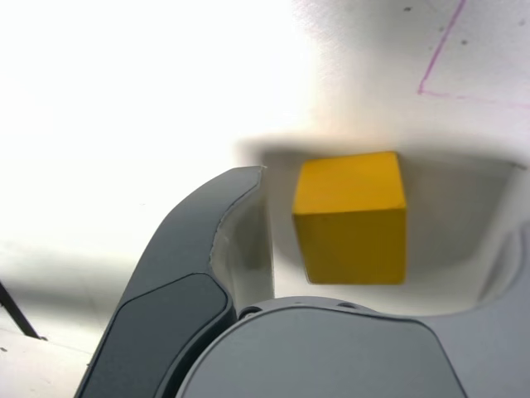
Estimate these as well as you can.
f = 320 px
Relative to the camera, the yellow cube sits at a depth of 0.113 m.
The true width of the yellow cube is 0.038 m.
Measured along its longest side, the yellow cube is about 0.054 m.
